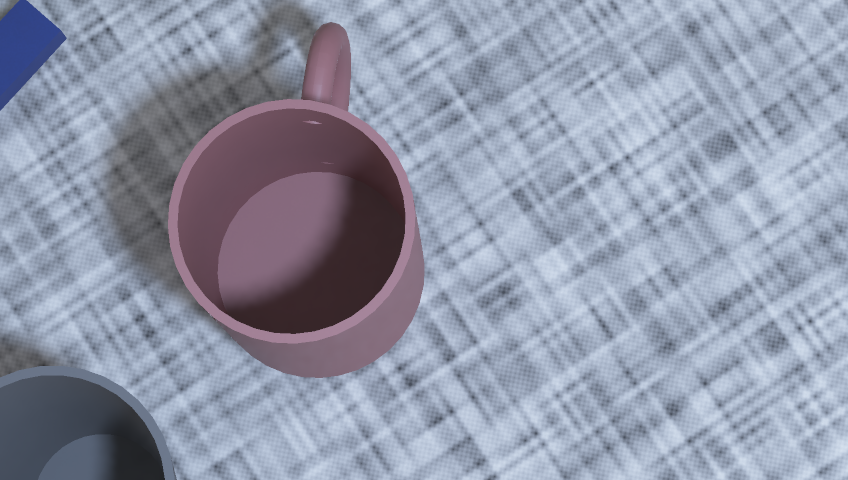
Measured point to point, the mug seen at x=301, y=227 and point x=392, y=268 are 0.036 m apart.
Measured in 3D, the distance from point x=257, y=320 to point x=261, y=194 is 0.046 m.
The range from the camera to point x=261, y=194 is 0.813 m.
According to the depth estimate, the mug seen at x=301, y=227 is 0.810 m from the camera.
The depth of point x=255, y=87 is 0.823 m.
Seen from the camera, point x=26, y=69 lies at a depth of 0.815 m.
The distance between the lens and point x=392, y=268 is 0.807 m.
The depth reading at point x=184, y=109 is 0.822 m.
